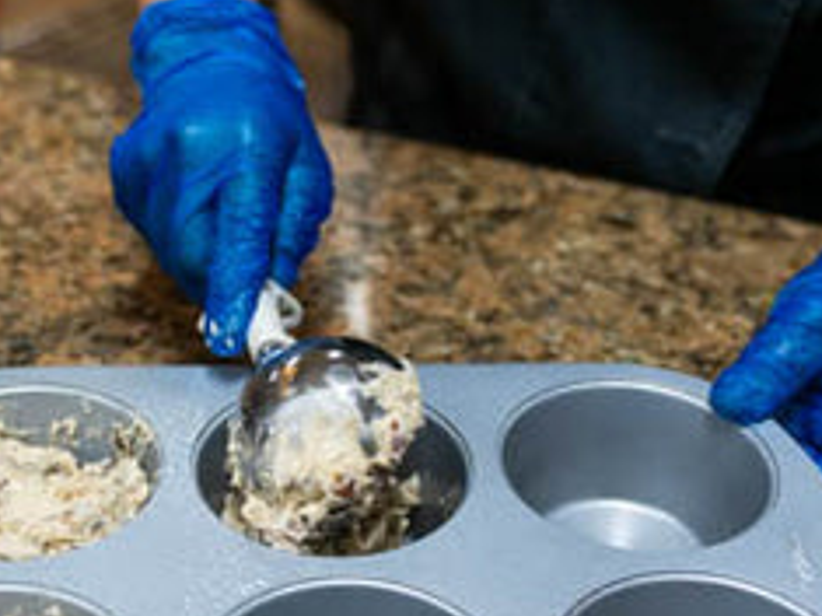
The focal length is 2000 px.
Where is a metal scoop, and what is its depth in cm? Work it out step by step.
Location: (299, 386)
Endpoints: (239, 488), (330, 337)
Size in the image = √((330 - 239)² + (488 - 337)²) = 176 px
True size ≈ 5.5 cm
Distance from the camera = focal length · true size / size in the image = 2000 · 5.5 / 176 = 62.5 cm
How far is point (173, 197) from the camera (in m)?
0.690
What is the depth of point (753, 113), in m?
0.827
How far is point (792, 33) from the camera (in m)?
0.819
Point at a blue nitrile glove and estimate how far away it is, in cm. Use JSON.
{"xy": [222, 155], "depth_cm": 67.7}
